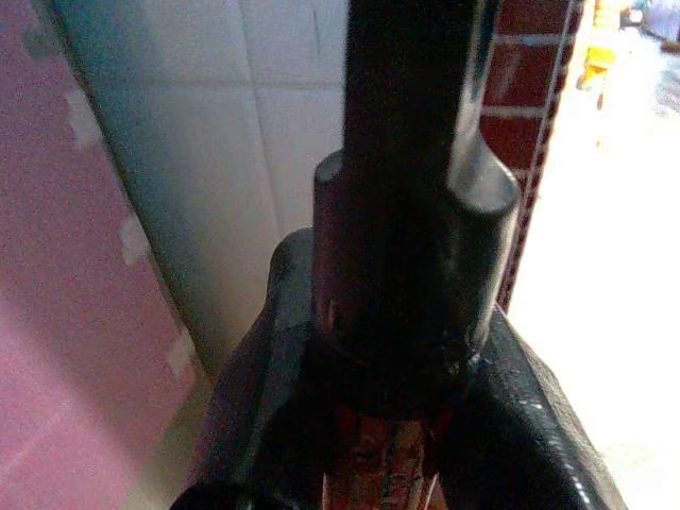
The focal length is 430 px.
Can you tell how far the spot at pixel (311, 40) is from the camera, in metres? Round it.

0.34 metres

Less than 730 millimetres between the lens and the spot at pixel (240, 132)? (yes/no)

Yes

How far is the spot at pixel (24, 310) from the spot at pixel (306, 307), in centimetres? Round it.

27 centimetres

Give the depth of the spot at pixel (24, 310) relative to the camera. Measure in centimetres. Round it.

26 centimetres

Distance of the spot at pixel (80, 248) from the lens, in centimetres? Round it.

30 centimetres

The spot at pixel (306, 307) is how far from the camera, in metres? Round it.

0.07 metres

